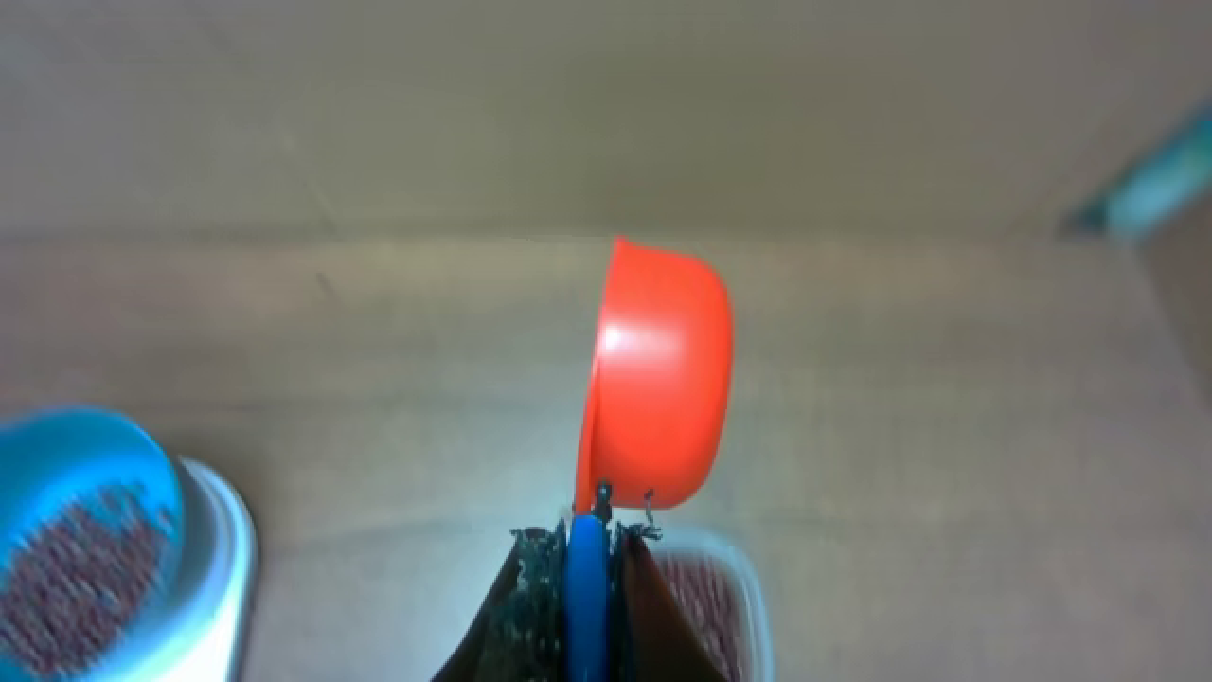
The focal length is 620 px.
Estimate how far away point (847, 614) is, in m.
0.423
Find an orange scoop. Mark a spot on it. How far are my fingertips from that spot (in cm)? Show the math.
Where the fingertips would meet: pixel (599, 564), depth ≈ 9.5 cm
Orange scoop: pixel (663, 349), depth ≈ 12.4 cm
Forward = object depth - fingertip depth = 12.4 - 9.5 = 2.9 cm
Right of the fingertips ≈ 1.3 cm
Down from the fingertips ≈ -3.3 cm
Straight-line distance = √(forward² + right² + down²) = √(2.9² + 1.3² + (-3.3)²) = 4.6 cm
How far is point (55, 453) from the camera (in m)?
0.395
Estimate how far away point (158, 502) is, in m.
0.412
